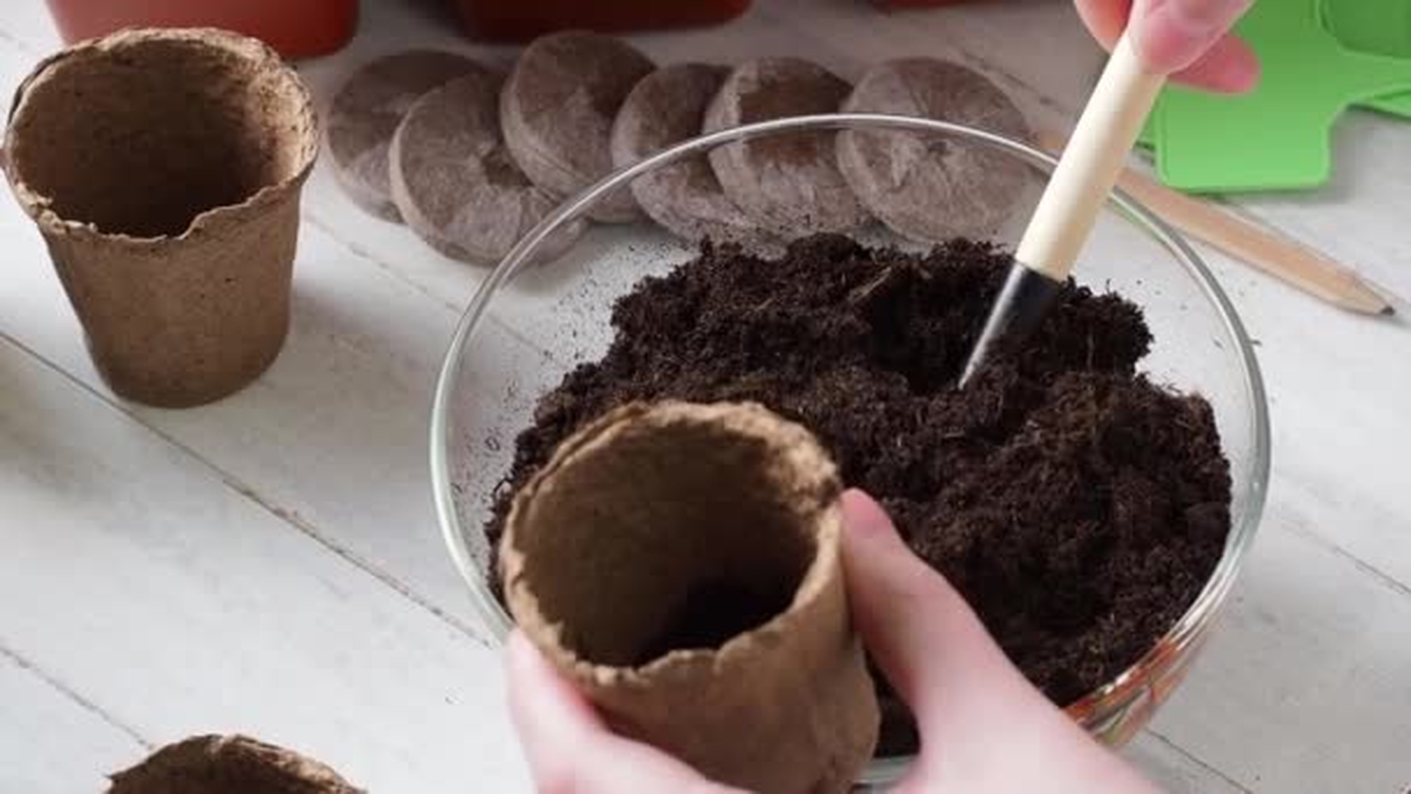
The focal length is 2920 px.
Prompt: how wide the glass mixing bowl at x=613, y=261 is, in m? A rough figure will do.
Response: 0.18

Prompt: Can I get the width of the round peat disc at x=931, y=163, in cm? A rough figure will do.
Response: 5

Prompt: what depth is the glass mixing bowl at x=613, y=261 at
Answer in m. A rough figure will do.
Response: 0.68

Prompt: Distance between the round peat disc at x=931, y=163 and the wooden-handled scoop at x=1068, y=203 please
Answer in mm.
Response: 101

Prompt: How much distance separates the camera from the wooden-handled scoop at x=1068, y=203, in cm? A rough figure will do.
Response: 59

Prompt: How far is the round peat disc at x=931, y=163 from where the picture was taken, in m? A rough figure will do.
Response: 0.68

